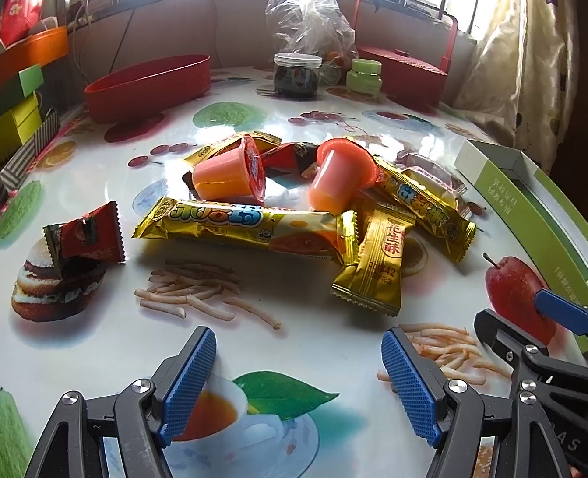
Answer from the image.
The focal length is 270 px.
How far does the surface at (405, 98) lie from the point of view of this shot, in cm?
about 43.7 centimeters
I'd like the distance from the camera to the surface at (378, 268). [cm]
about 13.4 centimeters
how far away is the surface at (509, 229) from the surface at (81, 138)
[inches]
about 20.5 inches
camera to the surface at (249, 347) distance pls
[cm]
about 11.9 centimeters
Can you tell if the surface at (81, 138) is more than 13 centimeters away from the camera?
yes
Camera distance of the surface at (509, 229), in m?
about 0.199 meters
